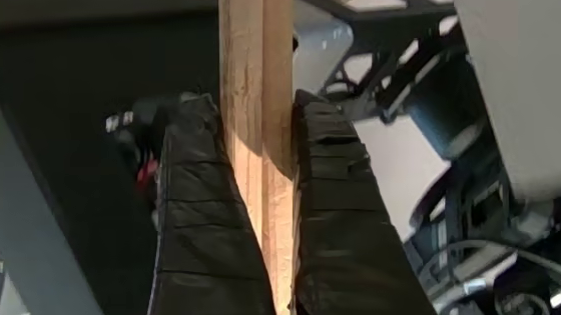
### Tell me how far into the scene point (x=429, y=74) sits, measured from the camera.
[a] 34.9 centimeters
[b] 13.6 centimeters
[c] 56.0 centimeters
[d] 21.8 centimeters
[c]

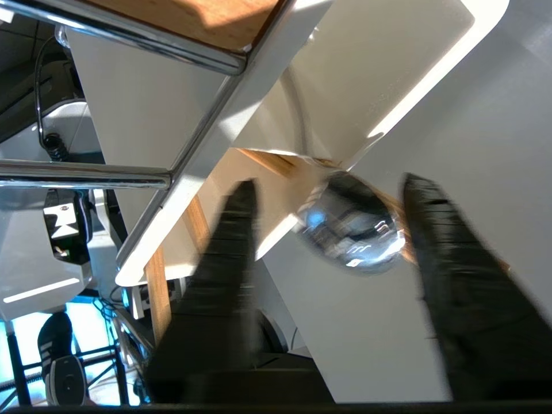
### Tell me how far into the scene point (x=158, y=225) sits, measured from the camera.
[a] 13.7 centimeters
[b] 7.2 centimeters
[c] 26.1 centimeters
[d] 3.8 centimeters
[a]

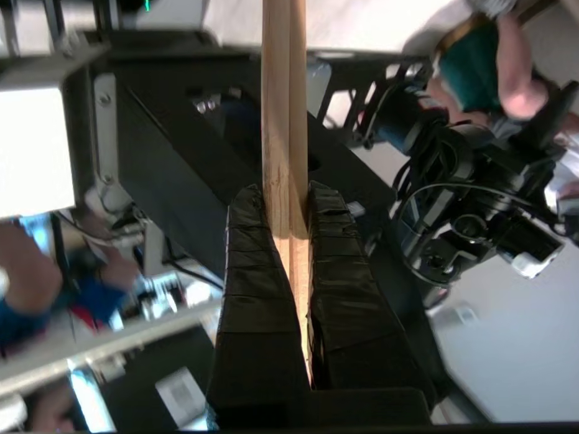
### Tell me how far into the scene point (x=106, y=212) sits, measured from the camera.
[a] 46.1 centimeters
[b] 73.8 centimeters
[a]

